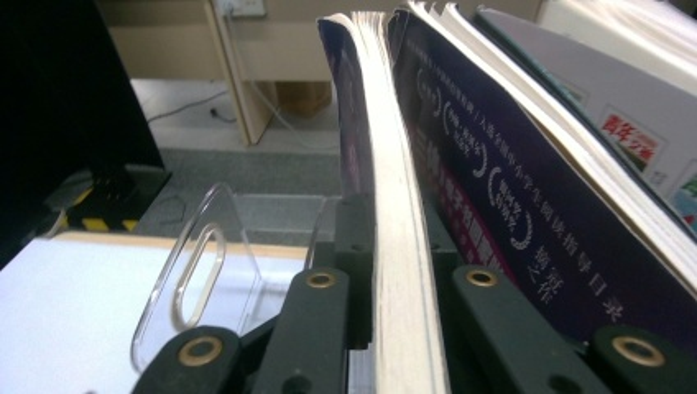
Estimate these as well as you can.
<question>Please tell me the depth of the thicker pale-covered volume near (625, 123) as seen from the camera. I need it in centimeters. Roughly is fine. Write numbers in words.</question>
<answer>twelve centimetres</answer>
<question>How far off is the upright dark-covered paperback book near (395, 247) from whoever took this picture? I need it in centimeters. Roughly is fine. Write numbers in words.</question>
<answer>eight centimetres</answer>
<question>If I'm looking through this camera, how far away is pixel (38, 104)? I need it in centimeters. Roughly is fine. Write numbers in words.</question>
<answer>one hundred twenty-three centimetres</answer>
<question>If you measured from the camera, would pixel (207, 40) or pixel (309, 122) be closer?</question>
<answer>pixel (207, 40)</answer>
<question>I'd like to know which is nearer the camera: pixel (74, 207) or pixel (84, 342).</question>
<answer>pixel (84, 342)</answer>
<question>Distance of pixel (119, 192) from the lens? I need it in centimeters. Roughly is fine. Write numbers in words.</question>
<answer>one hundred forty-five centimetres</answer>
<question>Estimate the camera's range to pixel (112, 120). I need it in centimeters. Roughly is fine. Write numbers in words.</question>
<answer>one hundred twenty-nine centimetres</answer>
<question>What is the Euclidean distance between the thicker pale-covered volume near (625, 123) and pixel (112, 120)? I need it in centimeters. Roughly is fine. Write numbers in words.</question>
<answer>one hundred fifty-three centimetres</answer>
